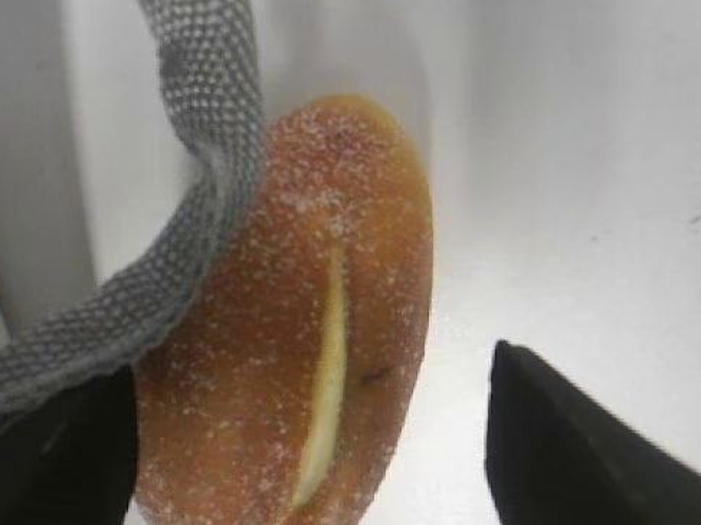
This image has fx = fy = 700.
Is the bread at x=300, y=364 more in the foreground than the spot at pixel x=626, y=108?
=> Yes.
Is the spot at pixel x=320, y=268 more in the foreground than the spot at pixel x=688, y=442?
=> Yes.
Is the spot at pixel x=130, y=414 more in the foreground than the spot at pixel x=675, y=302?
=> Yes.
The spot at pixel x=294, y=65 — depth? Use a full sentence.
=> In camera coordinates, the spot at pixel x=294, y=65 has a depth of 7.0 inches.
